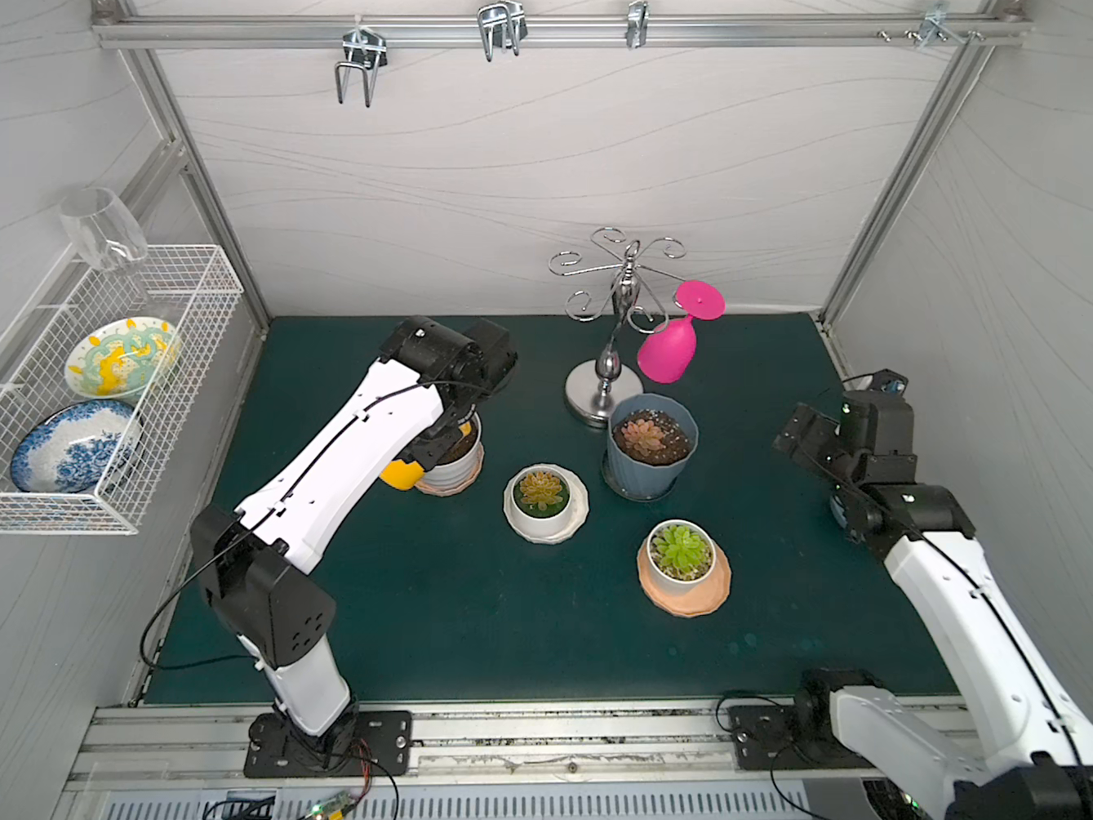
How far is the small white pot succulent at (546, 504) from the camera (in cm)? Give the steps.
True span: about 12.1 cm
Opposite edges: (546, 464), (546, 544)
Span in pixels = 544 - 464 = 80 px
Focal length: about 600 px
Depth = focal length * true span / span in pixels = 600 * 12.1 / 80 = 90.8 cm
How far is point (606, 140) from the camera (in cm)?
97.7
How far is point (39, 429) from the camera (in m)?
0.619
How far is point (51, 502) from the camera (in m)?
0.554
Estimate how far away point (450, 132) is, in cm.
96.8
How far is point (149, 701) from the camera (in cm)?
78.9
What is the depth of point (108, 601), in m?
0.805
